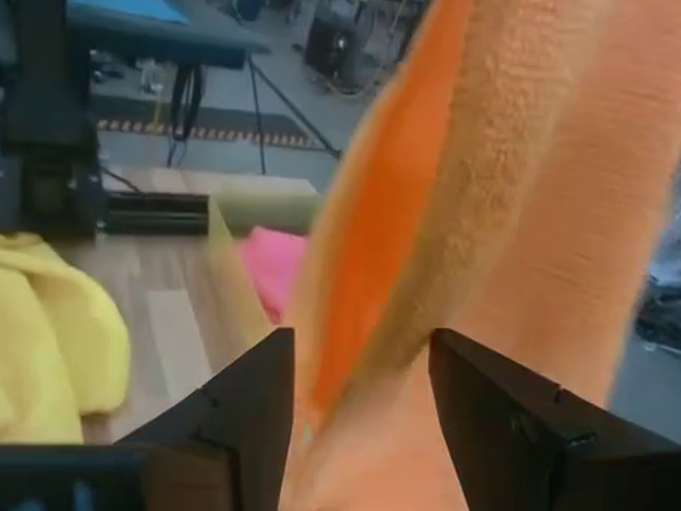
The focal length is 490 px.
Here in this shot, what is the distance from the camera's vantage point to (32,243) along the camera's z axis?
487 millimetres

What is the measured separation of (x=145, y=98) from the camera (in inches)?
123.81

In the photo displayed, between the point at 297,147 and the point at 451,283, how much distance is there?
3256mm

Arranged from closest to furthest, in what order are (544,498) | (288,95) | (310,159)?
(544,498) → (310,159) → (288,95)

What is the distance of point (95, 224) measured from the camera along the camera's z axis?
1.785ft

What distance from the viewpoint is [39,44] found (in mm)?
424

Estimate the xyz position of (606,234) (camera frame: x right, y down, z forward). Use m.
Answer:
(0.063, -0.005, 0.118)

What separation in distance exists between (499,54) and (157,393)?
408 mm

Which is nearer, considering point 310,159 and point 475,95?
point 475,95

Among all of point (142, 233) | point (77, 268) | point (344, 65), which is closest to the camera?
point (77, 268)

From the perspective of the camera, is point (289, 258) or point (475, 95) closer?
point (475, 95)

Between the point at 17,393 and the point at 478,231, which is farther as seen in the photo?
the point at 17,393

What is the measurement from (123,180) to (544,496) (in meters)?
0.67

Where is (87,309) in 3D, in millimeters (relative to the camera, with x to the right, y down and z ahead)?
(-234, 50, 436)

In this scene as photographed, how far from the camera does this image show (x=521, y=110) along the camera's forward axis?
92 millimetres

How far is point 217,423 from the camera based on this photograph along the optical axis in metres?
0.06

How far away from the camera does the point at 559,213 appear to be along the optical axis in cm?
11.6

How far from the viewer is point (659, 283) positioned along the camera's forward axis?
9.870 feet

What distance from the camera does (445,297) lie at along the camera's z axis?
0.10 metres

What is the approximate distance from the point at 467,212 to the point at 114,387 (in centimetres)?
38.3

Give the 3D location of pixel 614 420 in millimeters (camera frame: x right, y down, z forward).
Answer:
(36, 22, 65)

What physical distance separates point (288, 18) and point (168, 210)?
194.98 inches

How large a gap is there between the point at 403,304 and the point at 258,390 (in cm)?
3.9
